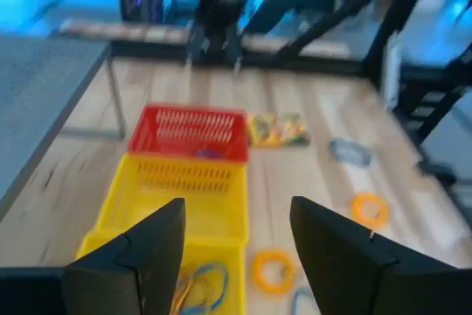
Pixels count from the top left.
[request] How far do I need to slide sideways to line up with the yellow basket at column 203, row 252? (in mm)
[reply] Best guess: 23 millimetres left.
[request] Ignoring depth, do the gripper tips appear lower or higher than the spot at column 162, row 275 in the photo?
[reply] In the photo, the gripper tips appear higher than the spot at column 162, row 275.
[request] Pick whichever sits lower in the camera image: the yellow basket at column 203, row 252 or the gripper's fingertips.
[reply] In the camera image, the yellow basket at column 203, row 252 appears lower than the gripper's fingertips.
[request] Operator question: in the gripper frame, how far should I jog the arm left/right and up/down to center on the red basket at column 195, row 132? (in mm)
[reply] Go 44 millimetres left and 58 millimetres down.
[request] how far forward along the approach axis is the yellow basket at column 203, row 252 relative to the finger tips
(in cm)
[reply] It's 13.8 centimetres.
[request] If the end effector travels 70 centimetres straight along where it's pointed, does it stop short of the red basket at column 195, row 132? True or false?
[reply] False
